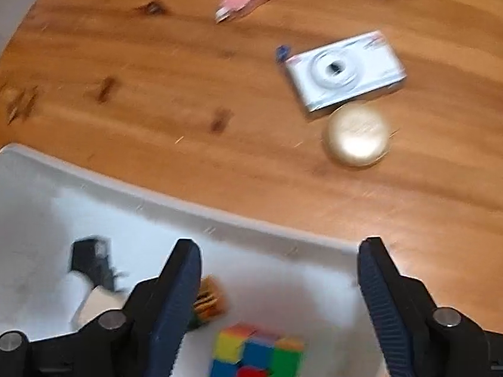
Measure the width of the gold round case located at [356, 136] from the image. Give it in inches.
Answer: 2.1 in
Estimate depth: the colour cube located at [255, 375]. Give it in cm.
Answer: 18.8 cm
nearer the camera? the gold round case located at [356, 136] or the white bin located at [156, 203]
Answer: the white bin
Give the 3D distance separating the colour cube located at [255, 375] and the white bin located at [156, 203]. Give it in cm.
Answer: 11.8 cm
